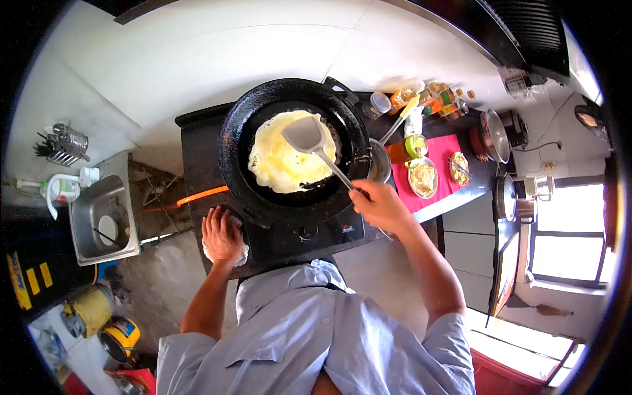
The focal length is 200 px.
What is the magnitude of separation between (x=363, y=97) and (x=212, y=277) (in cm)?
78.9

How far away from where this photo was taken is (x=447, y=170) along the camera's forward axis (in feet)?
2.609

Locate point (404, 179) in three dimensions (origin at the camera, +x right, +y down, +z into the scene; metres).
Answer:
(0.372, -0.090, 0.738)

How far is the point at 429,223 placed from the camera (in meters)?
1.632

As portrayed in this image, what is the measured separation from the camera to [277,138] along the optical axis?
0.478m

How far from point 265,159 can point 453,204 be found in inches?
34.57

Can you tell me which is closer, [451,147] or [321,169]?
[321,169]

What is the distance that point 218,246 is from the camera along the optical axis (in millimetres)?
523

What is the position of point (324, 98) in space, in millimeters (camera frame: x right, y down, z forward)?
(37, -274, 485)

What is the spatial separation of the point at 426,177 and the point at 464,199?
362 millimetres

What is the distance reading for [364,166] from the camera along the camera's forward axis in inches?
19.76

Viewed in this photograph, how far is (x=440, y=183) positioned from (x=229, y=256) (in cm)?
89.8

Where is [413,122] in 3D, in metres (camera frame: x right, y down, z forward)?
(0.414, -0.319, 0.688)

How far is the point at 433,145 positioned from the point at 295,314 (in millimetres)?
899

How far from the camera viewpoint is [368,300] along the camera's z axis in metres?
0.351

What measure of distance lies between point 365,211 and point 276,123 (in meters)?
0.306

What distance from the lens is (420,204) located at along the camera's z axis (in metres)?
0.750

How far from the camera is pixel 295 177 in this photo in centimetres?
48.0

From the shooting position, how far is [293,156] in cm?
48.5
